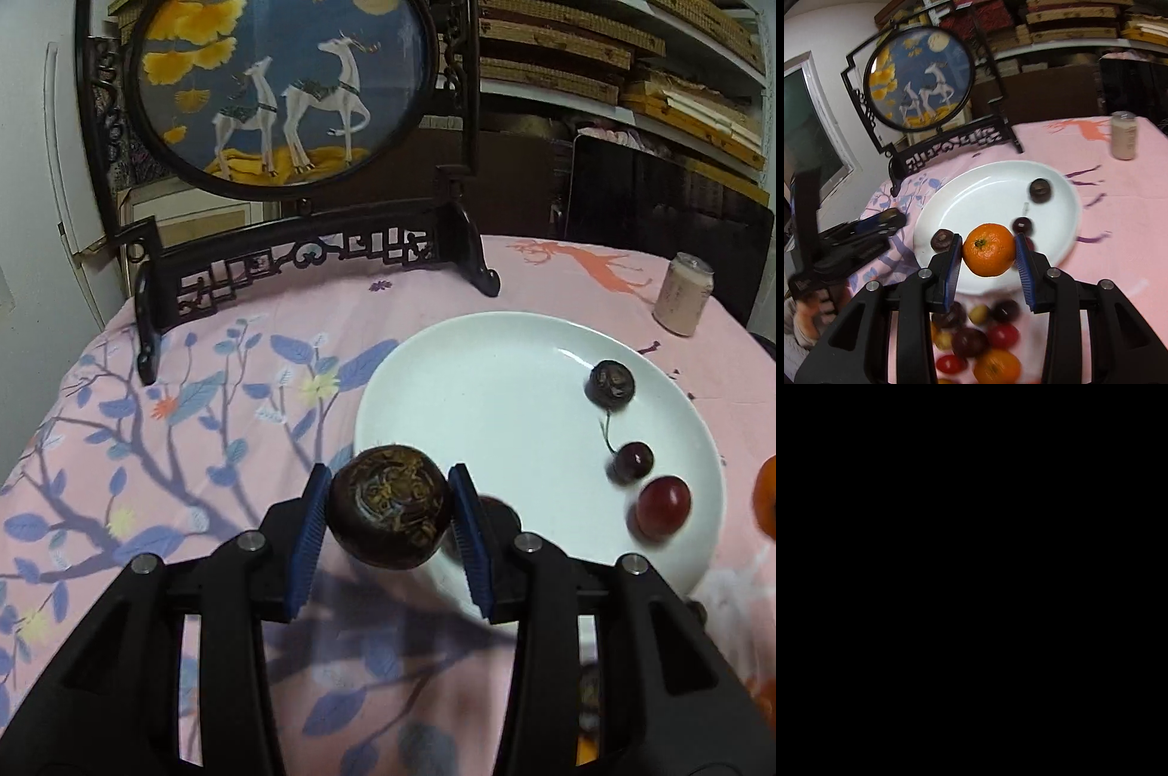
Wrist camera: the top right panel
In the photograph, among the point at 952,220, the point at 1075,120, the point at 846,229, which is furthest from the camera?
the point at 1075,120

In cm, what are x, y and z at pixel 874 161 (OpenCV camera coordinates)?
(-81.0, -23.7, 127.8)

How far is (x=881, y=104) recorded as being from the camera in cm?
40.9

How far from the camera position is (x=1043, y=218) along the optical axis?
25.2 cm

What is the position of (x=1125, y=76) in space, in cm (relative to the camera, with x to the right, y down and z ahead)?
(77.1, -62.4, 56.3)

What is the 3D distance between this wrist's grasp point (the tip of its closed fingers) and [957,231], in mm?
173

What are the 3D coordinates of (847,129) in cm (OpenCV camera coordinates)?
(-96.2, -45.4, 104.2)

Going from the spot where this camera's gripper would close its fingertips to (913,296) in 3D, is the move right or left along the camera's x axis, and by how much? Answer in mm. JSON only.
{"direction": "left", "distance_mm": 38}

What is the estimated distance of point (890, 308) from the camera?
0.212ft

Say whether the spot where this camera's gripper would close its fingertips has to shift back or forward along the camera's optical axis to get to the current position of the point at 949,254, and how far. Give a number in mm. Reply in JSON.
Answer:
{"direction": "back", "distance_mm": 30}

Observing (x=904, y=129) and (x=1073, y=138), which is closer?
(x=1073, y=138)

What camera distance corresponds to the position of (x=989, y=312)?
0.165 metres

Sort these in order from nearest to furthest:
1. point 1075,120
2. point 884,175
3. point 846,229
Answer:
point 846,229 → point 1075,120 → point 884,175

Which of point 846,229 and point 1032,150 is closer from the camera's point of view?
point 846,229

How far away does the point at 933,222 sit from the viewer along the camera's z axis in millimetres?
314

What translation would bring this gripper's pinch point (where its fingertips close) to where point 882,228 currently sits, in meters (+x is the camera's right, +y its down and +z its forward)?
(-0.109, 0.000, 0.040)

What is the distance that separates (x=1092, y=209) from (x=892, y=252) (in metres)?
0.360

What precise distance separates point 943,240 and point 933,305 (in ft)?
0.638

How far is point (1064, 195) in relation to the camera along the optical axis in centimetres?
25.0

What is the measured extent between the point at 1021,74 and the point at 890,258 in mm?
1113

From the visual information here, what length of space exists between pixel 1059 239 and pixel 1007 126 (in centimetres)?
33.2

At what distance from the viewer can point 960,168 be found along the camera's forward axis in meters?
0.475

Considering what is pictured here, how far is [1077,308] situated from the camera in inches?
2.02

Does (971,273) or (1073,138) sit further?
(1073,138)

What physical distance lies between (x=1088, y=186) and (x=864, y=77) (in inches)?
23.24

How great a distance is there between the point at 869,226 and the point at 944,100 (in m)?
0.362

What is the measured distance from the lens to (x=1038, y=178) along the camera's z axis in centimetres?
30.7
